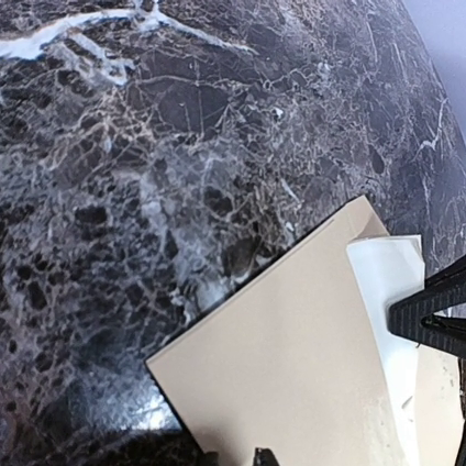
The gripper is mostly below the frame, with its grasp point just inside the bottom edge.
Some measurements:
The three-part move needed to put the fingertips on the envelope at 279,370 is one inch to the right, zero inches up and one inch forward.
